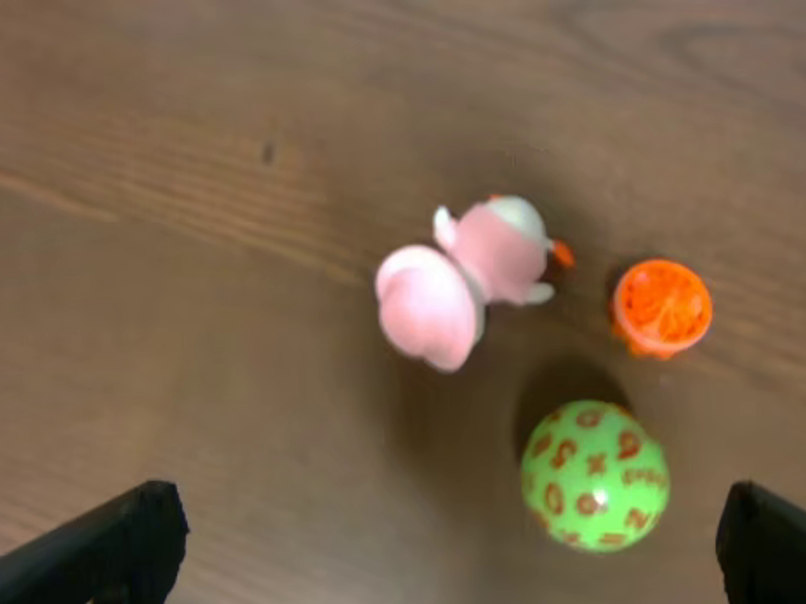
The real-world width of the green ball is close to 6 centimeters.
